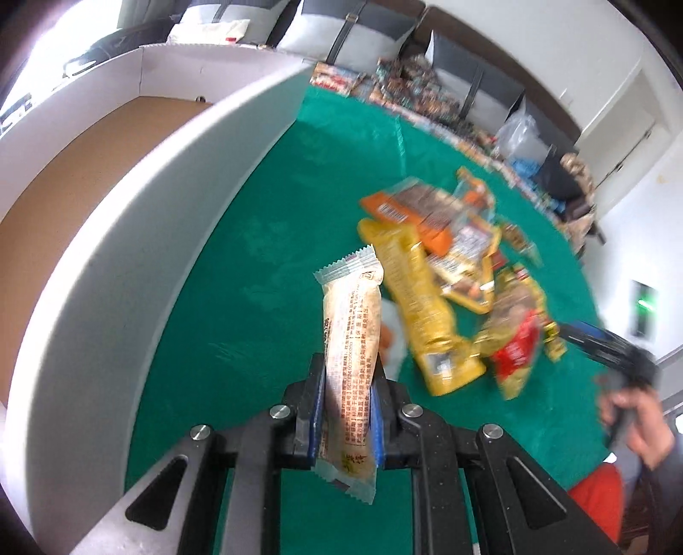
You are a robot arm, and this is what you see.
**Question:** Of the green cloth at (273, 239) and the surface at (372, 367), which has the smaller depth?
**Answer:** the surface at (372, 367)

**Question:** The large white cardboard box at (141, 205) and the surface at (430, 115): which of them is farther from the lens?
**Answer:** the surface at (430, 115)

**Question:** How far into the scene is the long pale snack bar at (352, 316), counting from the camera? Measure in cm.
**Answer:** approx. 11 centimeters

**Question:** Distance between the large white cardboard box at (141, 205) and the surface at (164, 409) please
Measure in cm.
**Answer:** approx. 11 centimeters

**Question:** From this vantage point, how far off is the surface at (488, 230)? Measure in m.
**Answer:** approx. 0.29 meters

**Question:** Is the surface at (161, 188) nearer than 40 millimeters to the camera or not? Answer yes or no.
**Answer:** no

